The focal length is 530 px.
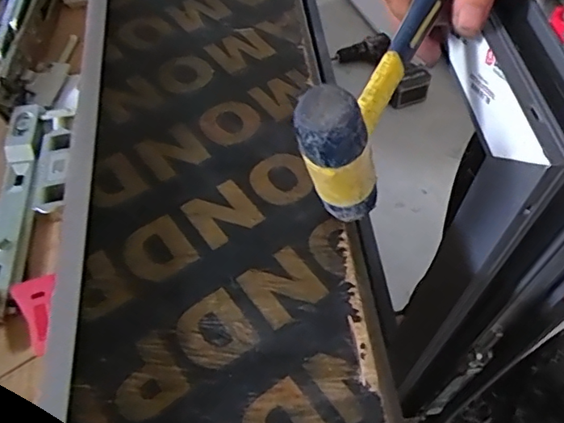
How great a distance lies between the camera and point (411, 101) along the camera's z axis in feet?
4.96

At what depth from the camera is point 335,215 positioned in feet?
0.87

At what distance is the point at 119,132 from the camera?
1.014 feet

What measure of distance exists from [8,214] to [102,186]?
4.6 cm

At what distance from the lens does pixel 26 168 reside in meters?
0.28

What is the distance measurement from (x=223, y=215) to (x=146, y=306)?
60mm

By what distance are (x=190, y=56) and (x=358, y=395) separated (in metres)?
0.24

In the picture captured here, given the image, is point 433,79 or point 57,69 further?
point 433,79

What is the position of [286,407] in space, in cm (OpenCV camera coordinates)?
(0.2, 8.2, 22.0)

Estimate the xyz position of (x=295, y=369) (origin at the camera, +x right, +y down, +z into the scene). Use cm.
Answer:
(0.6, 6.9, 22.9)

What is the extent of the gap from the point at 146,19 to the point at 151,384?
0.25 meters

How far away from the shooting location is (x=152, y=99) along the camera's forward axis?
327 millimetres

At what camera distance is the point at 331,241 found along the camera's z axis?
0.871ft

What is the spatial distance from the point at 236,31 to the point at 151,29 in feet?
0.19

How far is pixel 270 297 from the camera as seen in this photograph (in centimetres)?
24.8

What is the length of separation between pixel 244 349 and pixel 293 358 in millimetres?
22

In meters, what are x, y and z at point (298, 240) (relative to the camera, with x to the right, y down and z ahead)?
(0.009, 0.015, 0.265)

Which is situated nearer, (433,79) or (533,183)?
(533,183)

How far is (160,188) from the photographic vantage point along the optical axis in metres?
0.29

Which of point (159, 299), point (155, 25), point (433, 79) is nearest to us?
point (159, 299)

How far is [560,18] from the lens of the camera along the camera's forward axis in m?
0.27

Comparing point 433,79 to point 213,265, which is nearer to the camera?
point 213,265

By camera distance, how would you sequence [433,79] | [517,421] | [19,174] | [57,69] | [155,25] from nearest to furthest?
[19,174] → [57,69] → [155,25] → [517,421] → [433,79]
